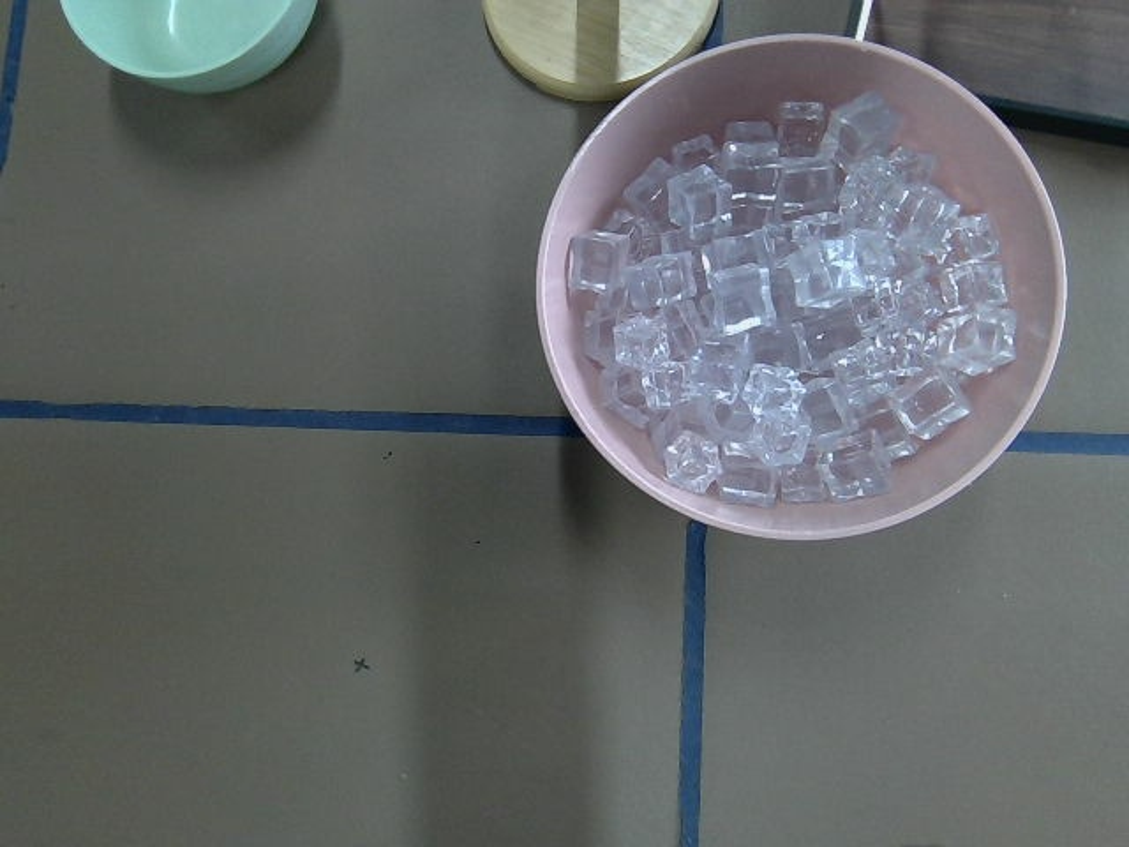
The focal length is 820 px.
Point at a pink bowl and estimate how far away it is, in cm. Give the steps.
Pixel: (738, 80)
Opposite edges: (538, 287), (1066, 287)
Size in the image = 1066 - 538 = 528 px
True size: about 20.5 cm
Depth = focal length * true size / size in the image = 820 * 20.5 / 528 = 31.8 cm
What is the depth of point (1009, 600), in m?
0.391
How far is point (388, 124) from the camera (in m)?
0.447
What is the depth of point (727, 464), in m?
0.352
